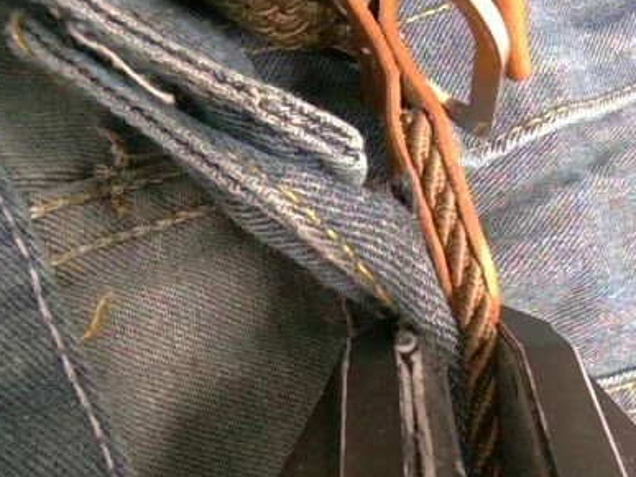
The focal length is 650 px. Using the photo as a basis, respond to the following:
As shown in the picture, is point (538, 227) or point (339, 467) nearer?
point (339, 467)

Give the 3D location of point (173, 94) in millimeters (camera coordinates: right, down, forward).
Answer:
(-17, -17, 82)

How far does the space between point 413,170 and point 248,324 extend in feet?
0.116

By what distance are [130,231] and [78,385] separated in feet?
0.079

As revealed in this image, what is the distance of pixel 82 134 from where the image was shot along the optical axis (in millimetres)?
104

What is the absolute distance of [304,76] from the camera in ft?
0.348

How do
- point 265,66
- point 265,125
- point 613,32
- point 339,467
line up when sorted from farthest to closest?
point 613,32
point 265,66
point 265,125
point 339,467

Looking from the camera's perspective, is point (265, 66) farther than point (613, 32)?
No

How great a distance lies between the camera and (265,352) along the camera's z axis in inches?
3.90

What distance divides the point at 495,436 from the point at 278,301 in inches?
1.60

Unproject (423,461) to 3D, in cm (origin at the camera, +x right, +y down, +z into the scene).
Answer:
(1.1, 2.3, 6.4)

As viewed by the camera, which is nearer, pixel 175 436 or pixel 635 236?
pixel 175 436

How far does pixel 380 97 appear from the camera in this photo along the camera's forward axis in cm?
9.3

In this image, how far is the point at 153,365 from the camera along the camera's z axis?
9.4cm

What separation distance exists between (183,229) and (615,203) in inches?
3.09

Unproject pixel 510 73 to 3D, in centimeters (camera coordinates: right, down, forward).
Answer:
(2.9, -2.5, 9.8)

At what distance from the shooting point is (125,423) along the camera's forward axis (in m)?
0.089

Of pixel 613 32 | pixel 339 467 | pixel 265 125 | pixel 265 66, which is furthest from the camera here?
pixel 613 32

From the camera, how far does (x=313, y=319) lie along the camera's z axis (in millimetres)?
99

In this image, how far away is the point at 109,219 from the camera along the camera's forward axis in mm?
101

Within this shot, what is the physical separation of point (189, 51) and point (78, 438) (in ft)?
0.168

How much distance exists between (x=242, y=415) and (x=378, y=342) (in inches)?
1.18

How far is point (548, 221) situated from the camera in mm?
113
